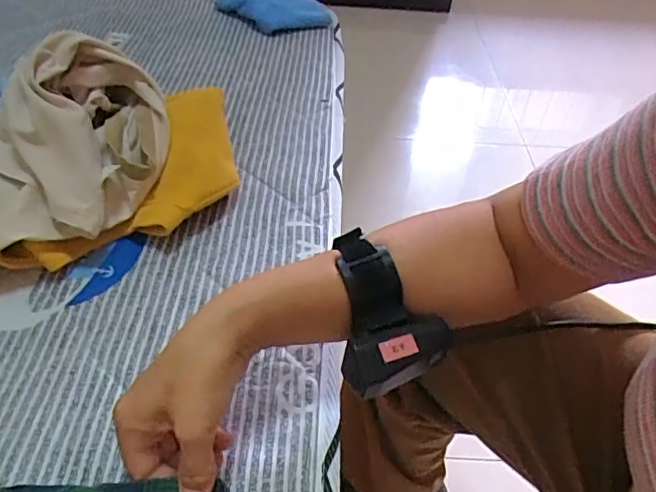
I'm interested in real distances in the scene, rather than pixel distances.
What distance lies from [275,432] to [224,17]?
64.4 cm

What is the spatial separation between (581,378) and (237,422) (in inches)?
10.22

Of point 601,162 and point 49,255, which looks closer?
point 601,162

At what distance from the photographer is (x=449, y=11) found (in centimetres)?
189.5

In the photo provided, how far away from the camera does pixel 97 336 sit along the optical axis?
1.361 feet

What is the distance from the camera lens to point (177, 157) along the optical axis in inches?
18.47

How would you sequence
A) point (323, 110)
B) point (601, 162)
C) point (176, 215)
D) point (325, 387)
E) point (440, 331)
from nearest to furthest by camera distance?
1. point (601, 162)
2. point (440, 331)
3. point (325, 387)
4. point (176, 215)
5. point (323, 110)

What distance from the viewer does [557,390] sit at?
42.3 centimetres

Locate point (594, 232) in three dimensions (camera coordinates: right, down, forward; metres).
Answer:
(0.148, -0.008, 0.304)

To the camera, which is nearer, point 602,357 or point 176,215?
point 602,357

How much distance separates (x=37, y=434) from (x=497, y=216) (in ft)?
1.125

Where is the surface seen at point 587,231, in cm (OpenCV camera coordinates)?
(14.5, -0.8, 30.6)

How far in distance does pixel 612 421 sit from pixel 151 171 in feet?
1.364

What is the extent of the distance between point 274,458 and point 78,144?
0.941ft

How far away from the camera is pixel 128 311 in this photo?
42.9 cm

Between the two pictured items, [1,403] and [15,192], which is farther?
[15,192]

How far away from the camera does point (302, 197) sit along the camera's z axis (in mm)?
525

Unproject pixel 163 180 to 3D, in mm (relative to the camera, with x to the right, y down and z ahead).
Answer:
(-143, -57, 463)

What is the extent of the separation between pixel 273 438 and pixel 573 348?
0.766ft

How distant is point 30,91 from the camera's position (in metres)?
0.429

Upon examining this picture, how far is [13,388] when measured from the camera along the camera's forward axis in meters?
0.383

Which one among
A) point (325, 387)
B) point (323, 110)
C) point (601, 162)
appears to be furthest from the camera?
point (323, 110)

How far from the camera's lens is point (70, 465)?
35.2 cm
